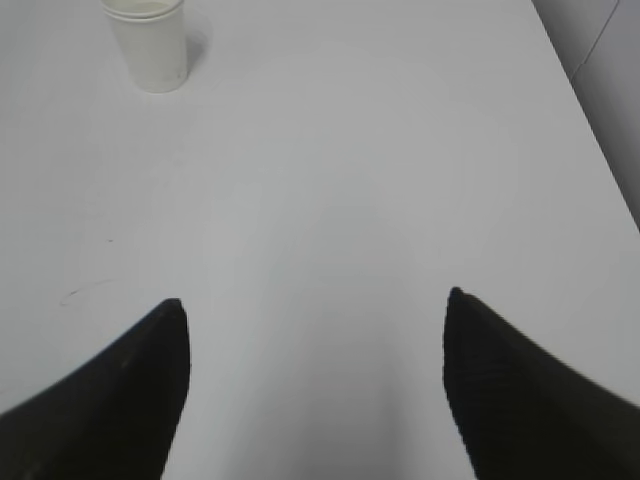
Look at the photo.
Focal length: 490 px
- Out of the spot at column 609, row 122 and the spot at column 233, row 449, which one is the farther away?
- Between the spot at column 609, row 122 and the spot at column 233, row 449, the greater distance from the camera belongs to the spot at column 609, row 122.
- I'd like the distance from the camera to the spot at column 66, row 306.
- Relative to the camera, the spot at column 66, row 306 sits at a depth of 341 millimeters.
- depth from camera for the spot at column 190, row 255
- Relative to the camera, the spot at column 190, row 255 sits at a depth of 372 millimeters.
